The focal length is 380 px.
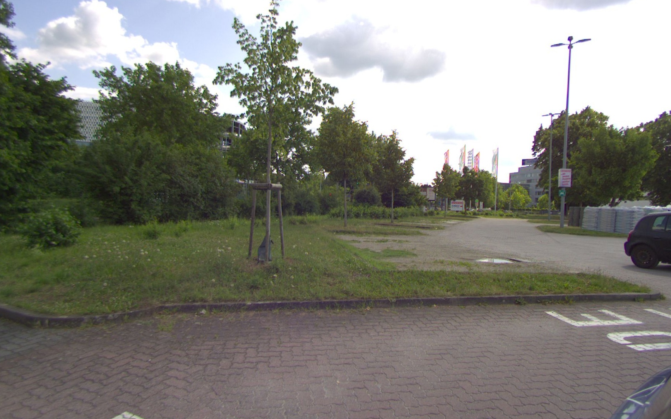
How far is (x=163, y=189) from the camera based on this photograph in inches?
675

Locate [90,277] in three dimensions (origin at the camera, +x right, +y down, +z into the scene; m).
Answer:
(-3.83, 1.03, 5.95)

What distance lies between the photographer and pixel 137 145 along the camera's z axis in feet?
52.3

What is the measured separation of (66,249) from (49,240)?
582 millimetres

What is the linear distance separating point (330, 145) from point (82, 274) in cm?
1389

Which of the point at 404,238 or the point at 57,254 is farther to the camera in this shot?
the point at 404,238

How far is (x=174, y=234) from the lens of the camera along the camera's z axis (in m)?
12.0

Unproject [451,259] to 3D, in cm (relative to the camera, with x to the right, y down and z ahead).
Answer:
(270, 112, 904)

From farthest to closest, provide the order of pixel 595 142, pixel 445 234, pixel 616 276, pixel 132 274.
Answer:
pixel 595 142 > pixel 445 234 > pixel 616 276 > pixel 132 274

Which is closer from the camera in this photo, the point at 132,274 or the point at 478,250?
the point at 132,274

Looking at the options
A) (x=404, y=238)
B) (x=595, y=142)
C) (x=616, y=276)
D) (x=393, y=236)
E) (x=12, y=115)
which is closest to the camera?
(x=616, y=276)

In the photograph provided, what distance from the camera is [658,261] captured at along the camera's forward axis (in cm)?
914

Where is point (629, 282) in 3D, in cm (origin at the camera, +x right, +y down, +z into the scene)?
(509, 121, 673)

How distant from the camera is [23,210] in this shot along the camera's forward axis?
12263 millimetres

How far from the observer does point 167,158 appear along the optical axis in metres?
17.0

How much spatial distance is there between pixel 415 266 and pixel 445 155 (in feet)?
229

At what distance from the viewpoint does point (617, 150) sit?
25.9m

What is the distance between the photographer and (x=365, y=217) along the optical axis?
89.5ft

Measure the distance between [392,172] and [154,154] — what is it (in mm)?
14339

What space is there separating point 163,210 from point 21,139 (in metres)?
6.76

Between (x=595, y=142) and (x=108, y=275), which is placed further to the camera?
(x=595, y=142)

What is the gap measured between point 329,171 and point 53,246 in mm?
12178

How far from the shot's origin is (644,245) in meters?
9.39
